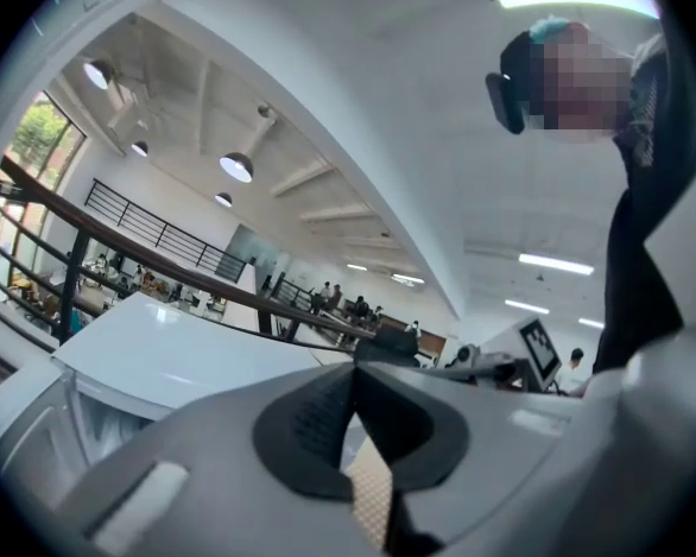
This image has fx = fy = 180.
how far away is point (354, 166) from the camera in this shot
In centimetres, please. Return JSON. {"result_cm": 134.9}
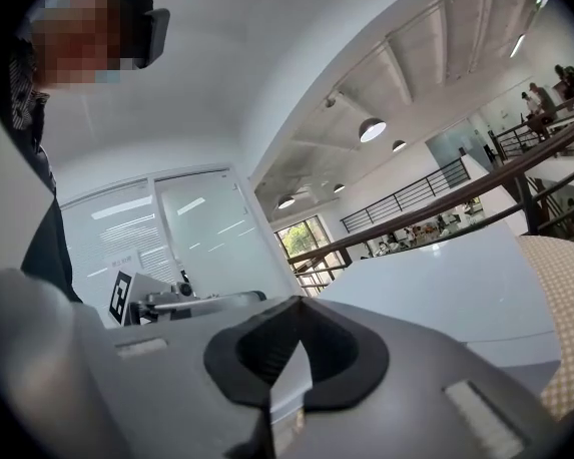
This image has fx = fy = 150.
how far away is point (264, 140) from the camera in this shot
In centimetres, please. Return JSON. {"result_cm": 157.9}
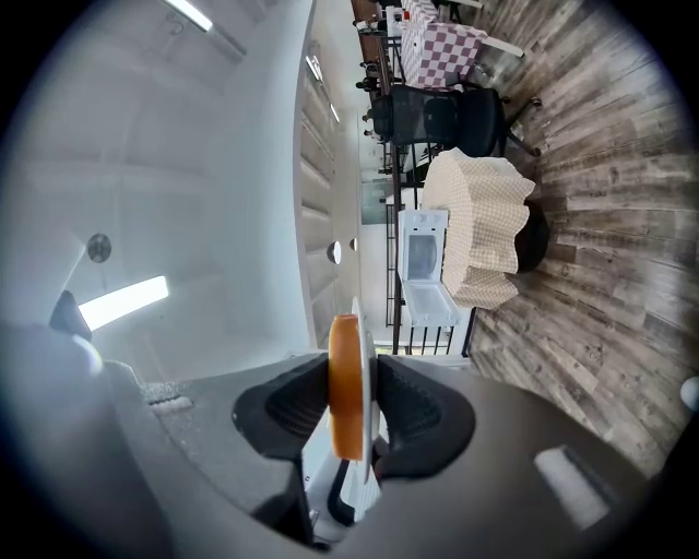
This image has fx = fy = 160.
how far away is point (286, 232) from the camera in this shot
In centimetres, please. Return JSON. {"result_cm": 189.8}
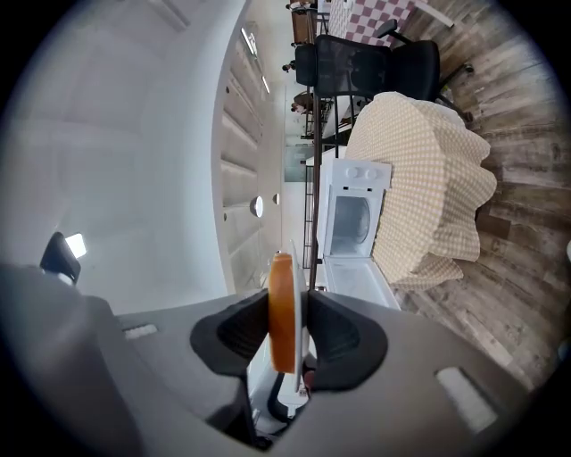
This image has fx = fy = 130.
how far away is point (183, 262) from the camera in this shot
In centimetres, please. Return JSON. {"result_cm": 185.0}
